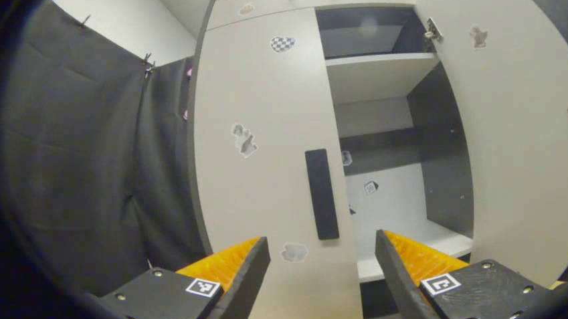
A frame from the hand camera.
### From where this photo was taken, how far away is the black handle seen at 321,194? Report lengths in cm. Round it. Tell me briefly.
Its depth is about 29 cm.

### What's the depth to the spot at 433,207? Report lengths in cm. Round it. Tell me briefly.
I'd say 48 cm.

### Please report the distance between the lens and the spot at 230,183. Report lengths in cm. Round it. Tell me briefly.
It's 36 cm away.

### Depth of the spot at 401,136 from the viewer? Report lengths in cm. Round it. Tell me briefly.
Estimated at 55 cm.

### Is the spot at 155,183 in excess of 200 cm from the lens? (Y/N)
N

